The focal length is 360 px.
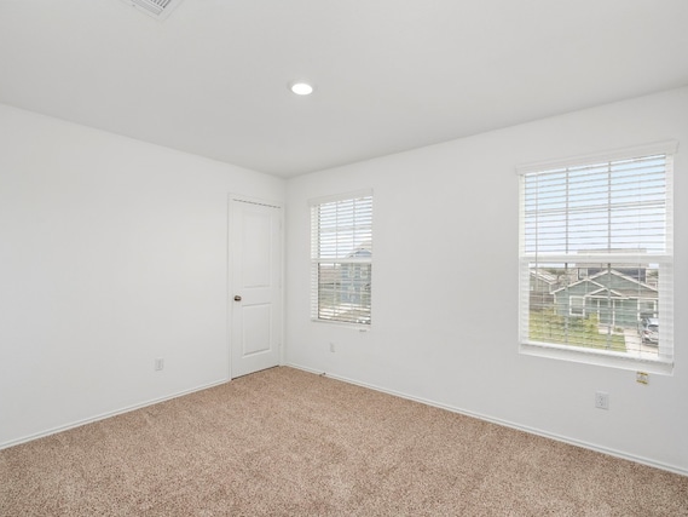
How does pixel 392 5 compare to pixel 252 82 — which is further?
pixel 252 82

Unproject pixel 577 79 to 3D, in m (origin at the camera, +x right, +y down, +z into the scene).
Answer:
(1.45, -1.12, 2.31)

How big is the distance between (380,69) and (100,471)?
308 centimetres

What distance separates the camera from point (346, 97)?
253 centimetres

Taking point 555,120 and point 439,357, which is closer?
point 555,120

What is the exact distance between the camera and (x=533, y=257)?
3.00 m

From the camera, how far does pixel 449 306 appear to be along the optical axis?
3.40 meters

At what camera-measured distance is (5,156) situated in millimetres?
2554

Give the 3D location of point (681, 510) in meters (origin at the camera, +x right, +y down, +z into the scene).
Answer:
(1.85, 1.39, 2.06)

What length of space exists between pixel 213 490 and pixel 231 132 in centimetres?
270

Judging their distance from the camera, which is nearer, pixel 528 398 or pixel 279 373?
pixel 528 398

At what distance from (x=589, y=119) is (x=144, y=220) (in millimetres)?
3828

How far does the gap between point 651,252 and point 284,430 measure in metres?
2.97

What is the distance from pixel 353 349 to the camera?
4.12m

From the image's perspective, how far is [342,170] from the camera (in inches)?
168

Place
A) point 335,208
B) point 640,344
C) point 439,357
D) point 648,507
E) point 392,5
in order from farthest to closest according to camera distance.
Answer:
1. point 335,208
2. point 439,357
3. point 640,344
4. point 648,507
5. point 392,5

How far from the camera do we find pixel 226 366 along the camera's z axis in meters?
4.08

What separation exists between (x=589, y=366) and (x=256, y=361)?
3.40 m

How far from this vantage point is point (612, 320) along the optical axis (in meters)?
2.70

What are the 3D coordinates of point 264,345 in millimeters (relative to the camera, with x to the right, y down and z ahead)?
(-1019, 1107, 4556)

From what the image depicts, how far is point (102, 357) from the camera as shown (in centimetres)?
306

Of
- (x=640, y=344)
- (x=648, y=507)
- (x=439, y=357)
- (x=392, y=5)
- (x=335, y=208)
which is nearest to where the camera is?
(x=392, y=5)

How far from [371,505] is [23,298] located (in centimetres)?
285
